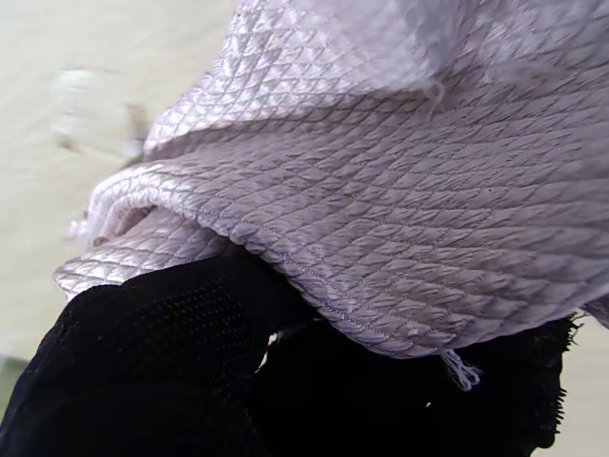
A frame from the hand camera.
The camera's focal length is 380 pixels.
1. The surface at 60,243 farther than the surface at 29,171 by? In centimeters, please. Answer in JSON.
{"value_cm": 2.7}
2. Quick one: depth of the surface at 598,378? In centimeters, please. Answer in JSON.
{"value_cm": 14.7}
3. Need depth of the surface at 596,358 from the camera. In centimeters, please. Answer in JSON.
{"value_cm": 13.9}
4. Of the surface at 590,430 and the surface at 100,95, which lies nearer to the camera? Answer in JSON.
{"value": "surface at 100,95"}
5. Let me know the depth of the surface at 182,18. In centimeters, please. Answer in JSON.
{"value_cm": 7.9}
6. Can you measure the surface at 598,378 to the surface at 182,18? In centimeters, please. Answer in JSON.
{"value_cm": 17.7}
